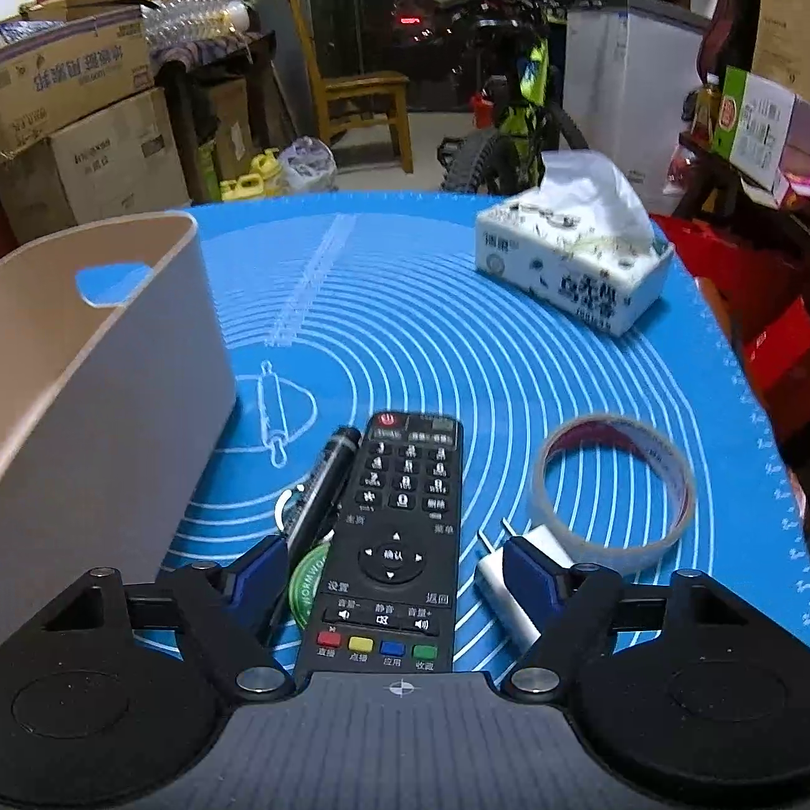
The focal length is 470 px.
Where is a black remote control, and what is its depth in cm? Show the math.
Pixel: (397, 530)
Edges: (329, 544), (458, 552)
Size in the image = √((458 − 329)² + (552 − 544)²) = 129 px
Physical size ≈ 4.9 cm
Distance from the camera = focal length × physical size / size in the image = 470 × 4.9 / 129 = 17.9 cm
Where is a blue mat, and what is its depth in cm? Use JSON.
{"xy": [404, 336], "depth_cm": 30.6}
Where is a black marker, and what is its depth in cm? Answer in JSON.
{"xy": [320, 491], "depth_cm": 20.8}
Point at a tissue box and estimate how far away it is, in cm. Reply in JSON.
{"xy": [571, 274], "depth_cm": 28.9}
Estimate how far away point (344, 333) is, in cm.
31.2
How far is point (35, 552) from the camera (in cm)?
11.2
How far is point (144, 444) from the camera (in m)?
0.172
